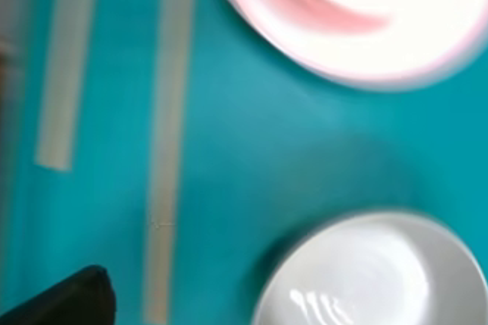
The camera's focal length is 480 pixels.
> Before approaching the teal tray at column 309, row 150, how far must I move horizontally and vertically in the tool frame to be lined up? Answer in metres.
right: 0.001m, down: 0.066m
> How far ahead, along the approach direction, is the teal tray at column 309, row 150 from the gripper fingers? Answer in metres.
0.177m
